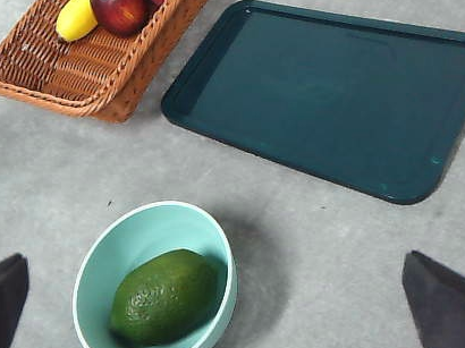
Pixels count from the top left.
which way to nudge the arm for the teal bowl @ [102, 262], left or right left
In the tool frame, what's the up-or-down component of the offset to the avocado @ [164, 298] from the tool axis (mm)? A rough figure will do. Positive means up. -147
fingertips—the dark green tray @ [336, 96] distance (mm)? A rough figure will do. 342
